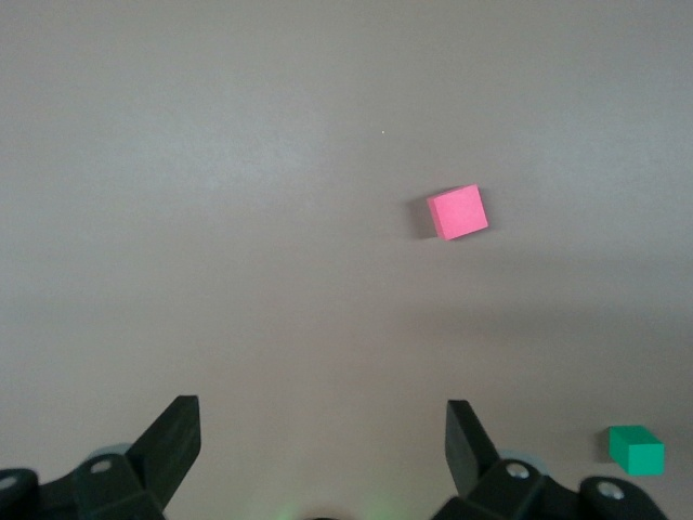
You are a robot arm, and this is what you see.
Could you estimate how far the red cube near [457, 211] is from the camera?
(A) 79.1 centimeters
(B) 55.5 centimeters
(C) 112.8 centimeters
(B)
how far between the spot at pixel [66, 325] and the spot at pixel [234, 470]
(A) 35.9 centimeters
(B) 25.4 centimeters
(A)
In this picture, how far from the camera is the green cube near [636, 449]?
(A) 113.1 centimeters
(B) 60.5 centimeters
(B)
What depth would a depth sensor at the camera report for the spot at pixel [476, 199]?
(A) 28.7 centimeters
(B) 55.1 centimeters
(B)
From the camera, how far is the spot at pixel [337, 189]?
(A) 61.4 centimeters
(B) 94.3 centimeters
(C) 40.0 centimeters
(A)
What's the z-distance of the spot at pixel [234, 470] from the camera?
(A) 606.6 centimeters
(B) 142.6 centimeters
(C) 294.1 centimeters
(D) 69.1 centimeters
(D)
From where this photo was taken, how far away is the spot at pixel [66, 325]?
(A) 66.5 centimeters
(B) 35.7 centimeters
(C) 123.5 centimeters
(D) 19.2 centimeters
(A)
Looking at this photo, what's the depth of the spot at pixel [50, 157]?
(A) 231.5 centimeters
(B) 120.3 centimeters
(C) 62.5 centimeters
(C)
